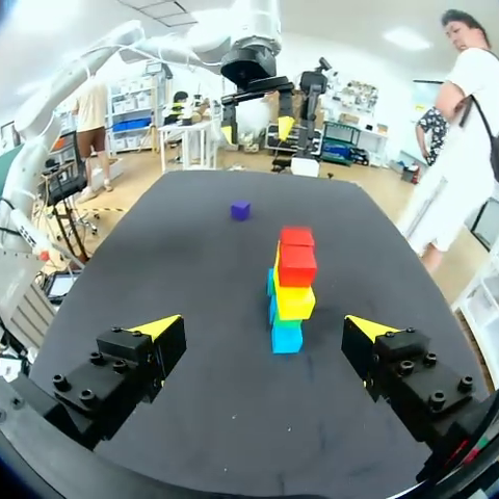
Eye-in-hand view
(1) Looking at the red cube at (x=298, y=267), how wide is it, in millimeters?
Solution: The red cube at (x=298, y=267): about 34 millimeters.
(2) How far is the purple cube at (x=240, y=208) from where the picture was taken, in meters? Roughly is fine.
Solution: Estimated at 0.45 meters.
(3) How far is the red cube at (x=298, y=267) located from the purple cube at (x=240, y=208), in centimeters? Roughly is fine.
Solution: About 28 centimeters, straight-line.
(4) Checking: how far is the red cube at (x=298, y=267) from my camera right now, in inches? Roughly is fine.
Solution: Estimated at 8 inches.
